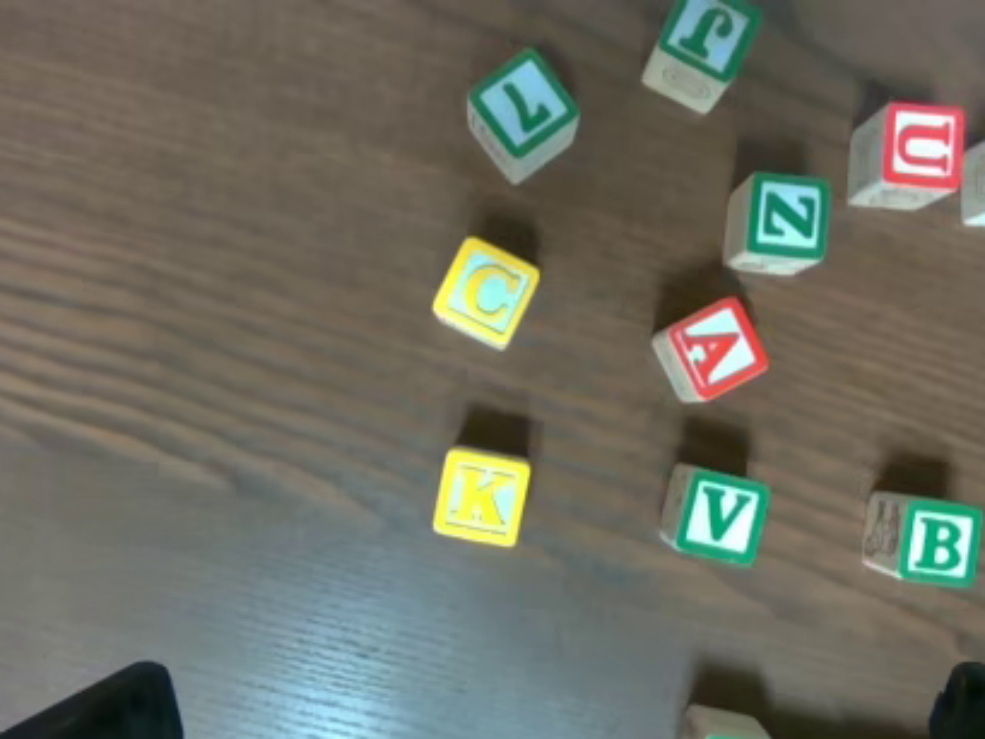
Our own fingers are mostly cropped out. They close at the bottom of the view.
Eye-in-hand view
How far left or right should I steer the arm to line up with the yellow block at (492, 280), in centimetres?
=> 2.0 cm to the left
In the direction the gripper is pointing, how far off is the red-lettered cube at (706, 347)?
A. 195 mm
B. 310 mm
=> A
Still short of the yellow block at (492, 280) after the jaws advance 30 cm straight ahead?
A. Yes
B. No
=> B
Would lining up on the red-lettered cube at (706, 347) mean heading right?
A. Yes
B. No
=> A
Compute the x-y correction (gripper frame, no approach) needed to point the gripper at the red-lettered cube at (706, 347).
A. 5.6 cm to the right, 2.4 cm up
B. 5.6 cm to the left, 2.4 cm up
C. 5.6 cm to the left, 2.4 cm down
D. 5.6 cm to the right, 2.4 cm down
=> D
